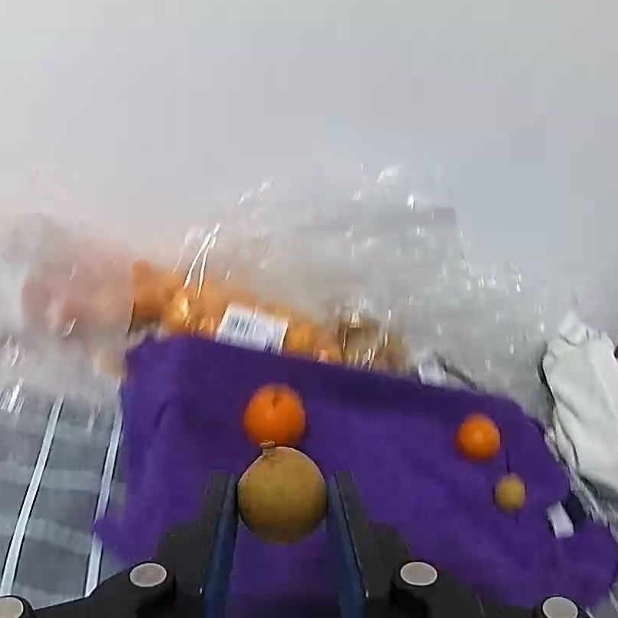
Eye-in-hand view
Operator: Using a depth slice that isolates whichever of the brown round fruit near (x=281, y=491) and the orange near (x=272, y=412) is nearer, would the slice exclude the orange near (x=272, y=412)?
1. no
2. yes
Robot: 2.
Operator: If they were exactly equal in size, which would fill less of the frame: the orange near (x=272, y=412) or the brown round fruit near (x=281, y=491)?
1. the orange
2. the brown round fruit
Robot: 1.
